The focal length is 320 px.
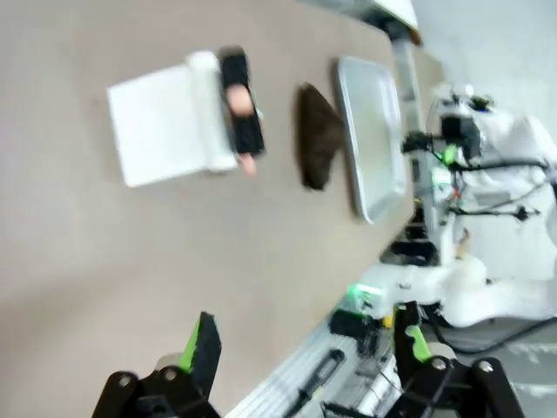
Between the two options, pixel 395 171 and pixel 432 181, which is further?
pixel 432 181

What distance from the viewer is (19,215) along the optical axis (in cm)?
20.5

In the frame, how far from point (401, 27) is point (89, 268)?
374.2 centimetres

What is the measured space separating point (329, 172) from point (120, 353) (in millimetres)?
411

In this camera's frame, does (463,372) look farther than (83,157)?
No

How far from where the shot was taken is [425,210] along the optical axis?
6.317 feet

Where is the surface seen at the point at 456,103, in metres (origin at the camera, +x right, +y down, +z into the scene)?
(0.354, -0.222, 0.542)

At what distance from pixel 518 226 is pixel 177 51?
3719 millimetres

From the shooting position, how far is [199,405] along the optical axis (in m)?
0.08

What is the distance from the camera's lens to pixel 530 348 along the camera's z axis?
8.010 ft

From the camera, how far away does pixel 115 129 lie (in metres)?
0.27

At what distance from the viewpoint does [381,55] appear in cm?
79.8

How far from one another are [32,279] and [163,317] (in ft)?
0.49

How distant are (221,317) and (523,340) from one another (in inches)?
150.47

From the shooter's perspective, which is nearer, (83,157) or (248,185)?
(83,157)

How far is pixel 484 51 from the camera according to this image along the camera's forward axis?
2.60 metres

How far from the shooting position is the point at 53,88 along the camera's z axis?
22.2 centimetres

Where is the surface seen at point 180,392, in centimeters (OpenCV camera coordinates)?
(-3.1, 5.5, 8.4)

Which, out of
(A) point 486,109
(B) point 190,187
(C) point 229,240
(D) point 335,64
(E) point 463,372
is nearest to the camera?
(E) point 463,372

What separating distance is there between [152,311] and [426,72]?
2.31 metres

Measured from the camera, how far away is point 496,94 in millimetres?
2675

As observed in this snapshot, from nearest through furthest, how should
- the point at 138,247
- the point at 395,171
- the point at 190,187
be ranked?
the point at 138,247 < the point at 190,187 < the point at 395,171

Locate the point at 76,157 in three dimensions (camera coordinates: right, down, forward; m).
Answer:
(-0.189, -0.052, 0.247)
